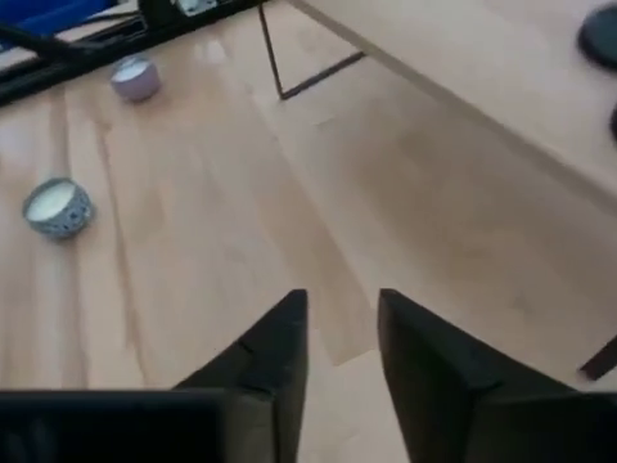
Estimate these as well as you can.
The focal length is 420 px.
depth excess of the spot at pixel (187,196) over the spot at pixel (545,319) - 132 millimetres
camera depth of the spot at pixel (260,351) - 70 millimetres
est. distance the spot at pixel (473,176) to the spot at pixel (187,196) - 286 millimetres
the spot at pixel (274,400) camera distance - 57 millimetres
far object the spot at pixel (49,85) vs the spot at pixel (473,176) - the spot at pixel (49,85)
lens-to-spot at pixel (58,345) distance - 359 millimetres
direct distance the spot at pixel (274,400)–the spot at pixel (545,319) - 307 millimetres
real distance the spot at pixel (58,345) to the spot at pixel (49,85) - 440 millimetres
